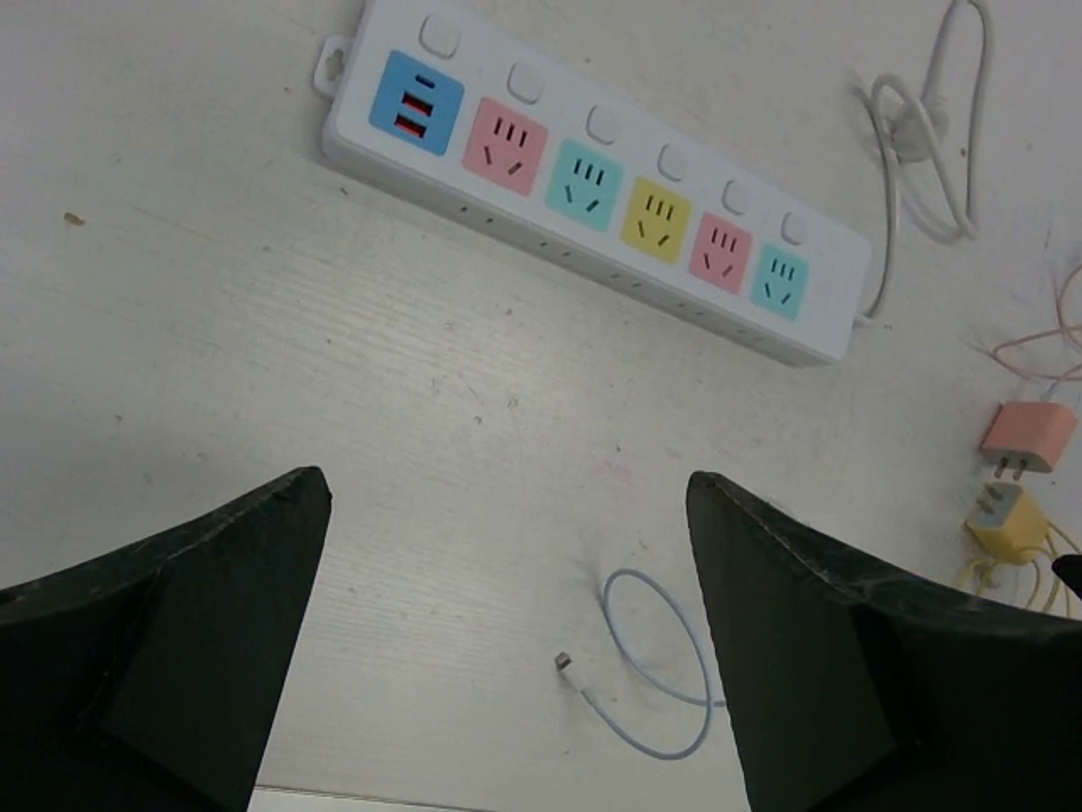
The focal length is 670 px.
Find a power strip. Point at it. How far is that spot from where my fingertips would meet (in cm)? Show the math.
Where the fingertips would meet: at (504, 487), depth ≈ 14.9 cm
Power strip: at (592, 188), depth ≈ 31.3 cm
Forward = object depth - fingertip depth = 31.3 - 14.9 = 16.4 cm
Right of the fingertips ≈ 3.6 cm
Down from the fingertips ≈ -12.2 cm
Distance = √(forward² + right² + down²) = √(16.4² + 3.6² + (-12.2)²) = 20.8 cm
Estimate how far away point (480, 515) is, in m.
0.332
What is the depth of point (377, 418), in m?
0.310
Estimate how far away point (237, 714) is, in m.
0.107
